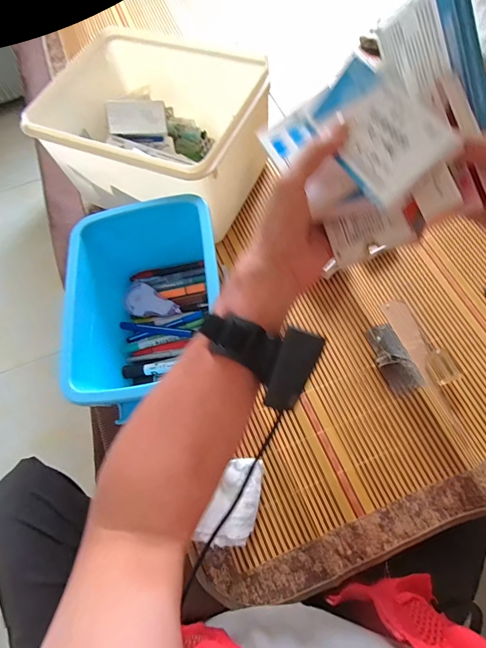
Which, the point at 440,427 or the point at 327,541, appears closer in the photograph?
the point at 327,541

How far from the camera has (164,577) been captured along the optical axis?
0.213 meters

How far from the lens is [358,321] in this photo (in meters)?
0.552

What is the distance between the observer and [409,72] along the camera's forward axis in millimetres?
358

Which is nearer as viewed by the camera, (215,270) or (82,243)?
(215,270)

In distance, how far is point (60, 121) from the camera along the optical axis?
62.8cm

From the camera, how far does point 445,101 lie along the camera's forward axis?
0.314 metres

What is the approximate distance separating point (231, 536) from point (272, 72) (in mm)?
994

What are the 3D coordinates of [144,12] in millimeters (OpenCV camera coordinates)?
(-273, -866, 992)

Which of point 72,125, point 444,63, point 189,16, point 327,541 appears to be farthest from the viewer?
point 189,16

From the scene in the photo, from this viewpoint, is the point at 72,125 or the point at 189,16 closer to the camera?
the point at 72,125

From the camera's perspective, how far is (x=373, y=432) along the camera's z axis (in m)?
0.505

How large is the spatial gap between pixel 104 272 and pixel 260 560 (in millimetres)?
457

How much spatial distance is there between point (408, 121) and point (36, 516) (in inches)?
25.94

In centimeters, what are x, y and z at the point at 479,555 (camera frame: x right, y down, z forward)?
(37.0, 36.1, 54.5)

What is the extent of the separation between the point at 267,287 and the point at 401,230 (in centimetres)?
13.7

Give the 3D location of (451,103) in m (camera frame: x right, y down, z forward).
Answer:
(0.187, -0.197, 0.316)

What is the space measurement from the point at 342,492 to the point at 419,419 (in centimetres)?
15.2

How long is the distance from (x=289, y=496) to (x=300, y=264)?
0.317m

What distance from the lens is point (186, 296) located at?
22.38 inches

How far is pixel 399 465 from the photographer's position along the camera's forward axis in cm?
48.5

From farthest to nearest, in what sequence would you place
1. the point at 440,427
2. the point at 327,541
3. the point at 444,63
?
the point at 440,427 → the point at 327,541 → the point at 444,63

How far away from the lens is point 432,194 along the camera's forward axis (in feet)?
0.971
